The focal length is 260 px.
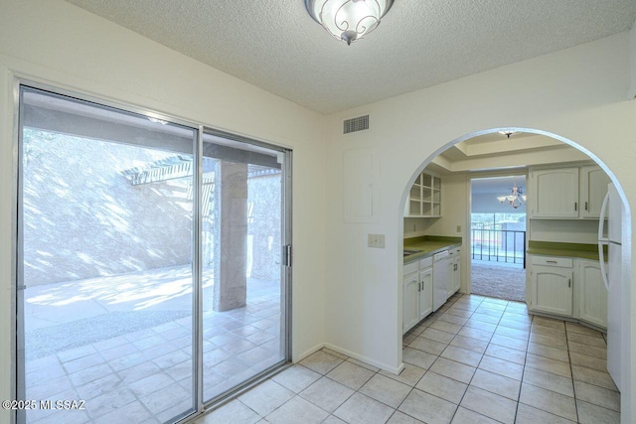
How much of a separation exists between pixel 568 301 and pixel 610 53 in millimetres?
3345

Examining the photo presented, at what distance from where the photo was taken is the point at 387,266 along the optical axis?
8.30 feet

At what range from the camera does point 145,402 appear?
1.82 m

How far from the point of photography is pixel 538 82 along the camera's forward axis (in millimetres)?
1857

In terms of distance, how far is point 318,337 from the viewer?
115 inches

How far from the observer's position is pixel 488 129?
6.73 ft

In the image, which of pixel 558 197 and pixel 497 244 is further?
pixel 497 244

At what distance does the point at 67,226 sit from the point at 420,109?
8.79 ft

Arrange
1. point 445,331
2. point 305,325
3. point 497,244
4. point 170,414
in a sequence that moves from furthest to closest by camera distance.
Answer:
point 497,244
point 445,331
point 305,325
point 170,414

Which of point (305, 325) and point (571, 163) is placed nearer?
point (305, 325)

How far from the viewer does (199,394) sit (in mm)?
1942

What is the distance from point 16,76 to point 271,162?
1648 millimetres

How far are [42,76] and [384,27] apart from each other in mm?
1837

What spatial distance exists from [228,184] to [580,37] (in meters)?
2.61

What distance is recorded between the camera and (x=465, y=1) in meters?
1.37

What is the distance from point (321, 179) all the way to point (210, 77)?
144cm

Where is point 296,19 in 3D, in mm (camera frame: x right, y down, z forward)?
(-122, -1101, 1511)

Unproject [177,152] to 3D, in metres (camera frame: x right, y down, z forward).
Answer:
(-1.01, -0.43, 1.91)

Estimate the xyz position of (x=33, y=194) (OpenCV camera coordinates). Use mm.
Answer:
(-1478, -93, 1373)

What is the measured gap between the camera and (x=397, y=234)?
246 centimetres

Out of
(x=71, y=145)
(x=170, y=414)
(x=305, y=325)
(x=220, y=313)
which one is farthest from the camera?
(x=305, y=325)

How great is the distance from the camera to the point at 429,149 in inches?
91.1

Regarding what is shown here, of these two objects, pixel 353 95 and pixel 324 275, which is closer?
pixel 353 95
